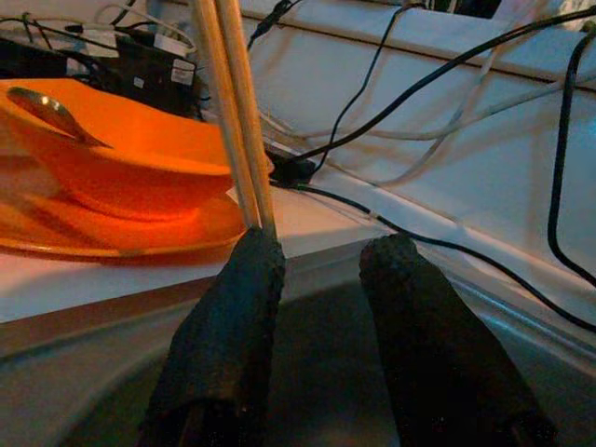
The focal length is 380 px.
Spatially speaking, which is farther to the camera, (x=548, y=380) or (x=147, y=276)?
(x=548, y=380)

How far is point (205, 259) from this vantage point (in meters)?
0.241

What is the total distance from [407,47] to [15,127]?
374 millimetres

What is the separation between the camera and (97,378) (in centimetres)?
13.9

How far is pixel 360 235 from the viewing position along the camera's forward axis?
15.52 inches

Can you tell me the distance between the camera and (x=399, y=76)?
42.2 cm

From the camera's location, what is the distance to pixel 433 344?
0.065 m

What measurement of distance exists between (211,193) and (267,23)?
12.72 inches

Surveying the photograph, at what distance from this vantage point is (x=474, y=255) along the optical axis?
0.398 m

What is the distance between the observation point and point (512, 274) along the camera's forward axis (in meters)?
0.371

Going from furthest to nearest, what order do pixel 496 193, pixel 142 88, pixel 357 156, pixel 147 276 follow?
pixel 142 88
pixel 357 156
pixel 496 193
pixel 147 276

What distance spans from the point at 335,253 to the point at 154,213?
15.7 centimetres

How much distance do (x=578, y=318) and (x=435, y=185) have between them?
18.5cm

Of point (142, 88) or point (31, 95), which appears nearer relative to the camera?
point (31, 95)

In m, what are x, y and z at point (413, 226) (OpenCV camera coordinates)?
(0.132, 0.008, 0.437)

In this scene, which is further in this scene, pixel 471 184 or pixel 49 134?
pixel 471 184

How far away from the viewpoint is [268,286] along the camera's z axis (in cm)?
7.7

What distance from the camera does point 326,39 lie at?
479 mm

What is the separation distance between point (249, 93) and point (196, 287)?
0.466ft

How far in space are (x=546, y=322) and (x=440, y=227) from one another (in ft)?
0.464

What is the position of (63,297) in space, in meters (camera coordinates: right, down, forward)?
(-0.107, 0.035, 0.171)

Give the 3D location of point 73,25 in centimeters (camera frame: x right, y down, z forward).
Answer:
(-36.3, -31.2, 60.1)

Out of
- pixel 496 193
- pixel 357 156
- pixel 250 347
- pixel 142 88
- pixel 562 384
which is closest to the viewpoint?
pixel 250 347
